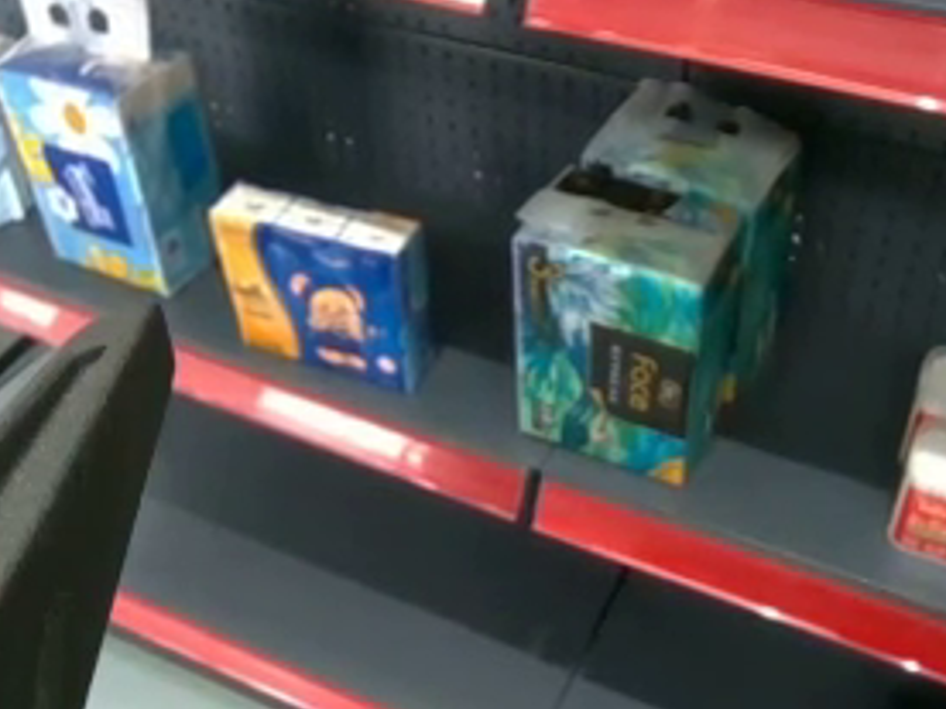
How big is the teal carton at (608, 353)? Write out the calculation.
Real span: about 19.1 cm
Edges: (587, 452), (644, 187)
Span in the image = sqrt((644 - 587)^2 + (452 - 187)^2) = 271 px
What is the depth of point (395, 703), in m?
1.052
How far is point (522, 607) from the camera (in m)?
1.129
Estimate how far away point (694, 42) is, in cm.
53.0
